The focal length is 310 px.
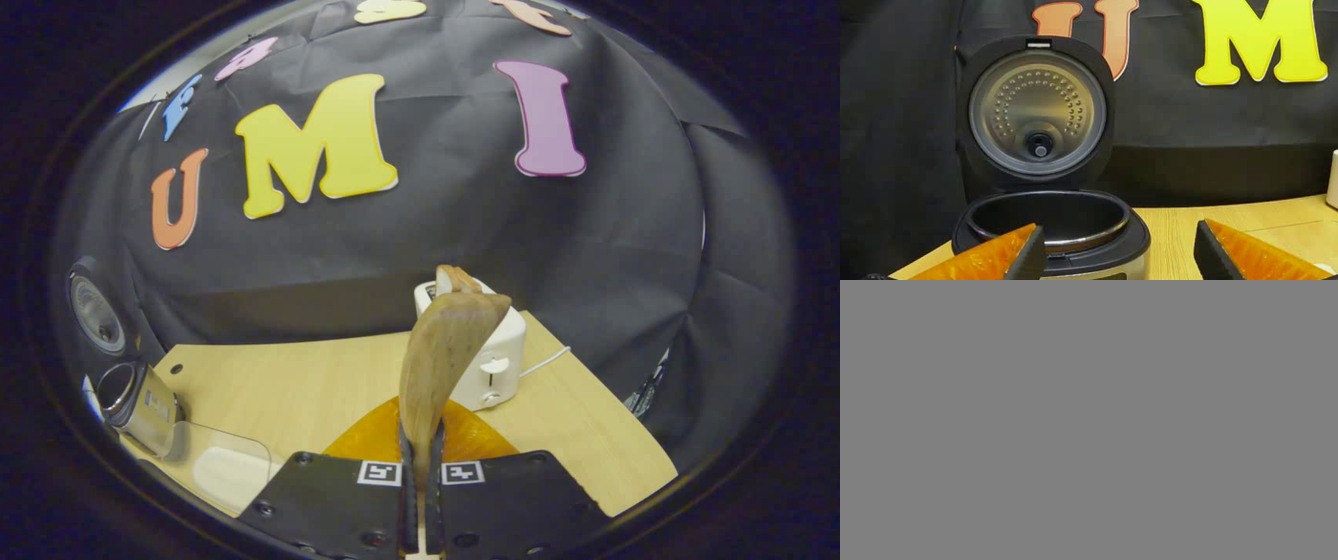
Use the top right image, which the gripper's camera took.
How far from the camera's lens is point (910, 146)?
0.782 metres

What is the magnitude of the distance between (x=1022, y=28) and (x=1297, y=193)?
929 millimetres

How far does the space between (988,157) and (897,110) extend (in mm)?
538

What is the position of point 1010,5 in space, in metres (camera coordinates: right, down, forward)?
(-0.253, -0.457, 0.822)

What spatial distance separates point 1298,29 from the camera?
530 millimetres

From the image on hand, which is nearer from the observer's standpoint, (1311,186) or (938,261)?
(938,261)

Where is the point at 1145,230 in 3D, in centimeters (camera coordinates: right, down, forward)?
(5.8, 11.2, 31.1)

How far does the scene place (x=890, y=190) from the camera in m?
0.740

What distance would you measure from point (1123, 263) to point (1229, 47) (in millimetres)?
599

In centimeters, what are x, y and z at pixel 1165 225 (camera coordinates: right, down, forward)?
(16.0, 21.4, 62.2)

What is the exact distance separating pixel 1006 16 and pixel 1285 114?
32.78 inches

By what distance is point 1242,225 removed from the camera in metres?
0.560

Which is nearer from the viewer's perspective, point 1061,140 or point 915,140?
point 1061,140

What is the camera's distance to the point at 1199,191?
71.5 centimetres

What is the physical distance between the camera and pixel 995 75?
0.379 meters

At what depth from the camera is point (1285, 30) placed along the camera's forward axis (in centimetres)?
54.5

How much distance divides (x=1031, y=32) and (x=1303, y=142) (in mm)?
802

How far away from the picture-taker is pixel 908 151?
779 mm

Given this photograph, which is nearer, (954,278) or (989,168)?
(954,278)

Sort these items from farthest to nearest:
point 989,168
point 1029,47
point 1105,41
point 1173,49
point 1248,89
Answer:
1. point 1105,41
2. point 1173,49
3. point 1248,89
4. point 989,168
5. point 1029,47

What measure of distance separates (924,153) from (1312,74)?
3.484ft

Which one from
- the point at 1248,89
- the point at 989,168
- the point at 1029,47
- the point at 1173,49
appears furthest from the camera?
the point at 1173,49

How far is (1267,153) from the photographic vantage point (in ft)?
2.058
